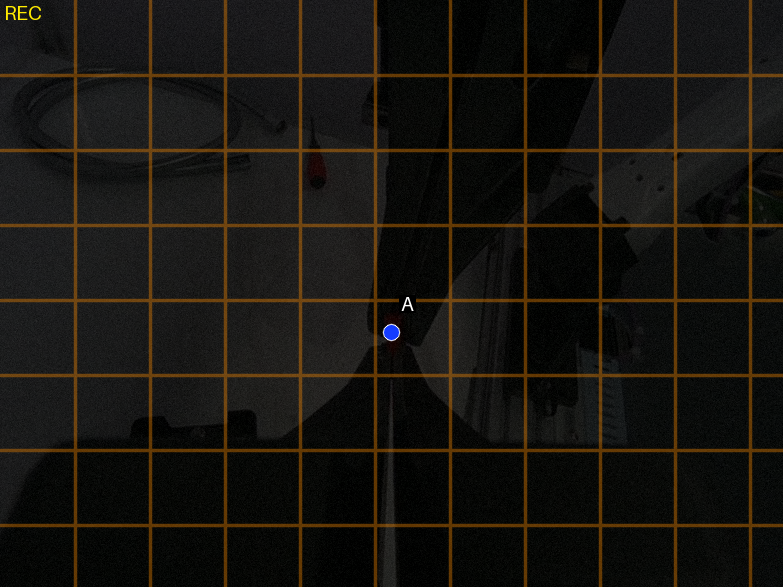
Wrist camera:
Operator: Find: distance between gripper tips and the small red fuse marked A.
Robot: Approximately 1.7 centimeters
